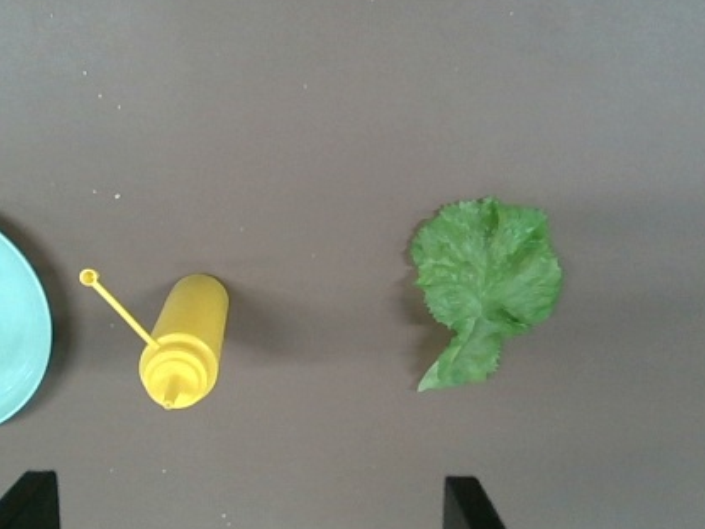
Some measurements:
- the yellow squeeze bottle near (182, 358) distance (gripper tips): 9.1 inches.
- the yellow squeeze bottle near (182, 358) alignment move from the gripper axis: 2.2 inches left, 1.1 inches down.
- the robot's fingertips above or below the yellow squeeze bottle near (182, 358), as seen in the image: Below.
